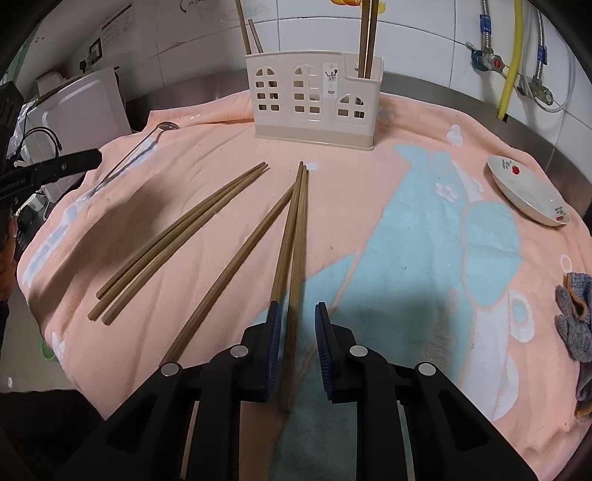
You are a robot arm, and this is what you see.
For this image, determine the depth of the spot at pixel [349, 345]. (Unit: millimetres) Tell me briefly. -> Looks like 83mm.
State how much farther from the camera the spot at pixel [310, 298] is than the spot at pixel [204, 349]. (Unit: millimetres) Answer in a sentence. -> It's 23mm deeper.
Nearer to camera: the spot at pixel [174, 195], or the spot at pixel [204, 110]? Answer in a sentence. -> The nearer one is the spot at pixel [174, 195].
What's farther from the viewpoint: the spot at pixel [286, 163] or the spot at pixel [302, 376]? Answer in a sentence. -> That's the spot at pixel [286, 163].
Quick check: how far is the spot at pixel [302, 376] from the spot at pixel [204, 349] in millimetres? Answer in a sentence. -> It's about 63mm.
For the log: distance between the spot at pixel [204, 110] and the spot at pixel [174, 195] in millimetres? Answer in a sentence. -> That's roughly 308mm.
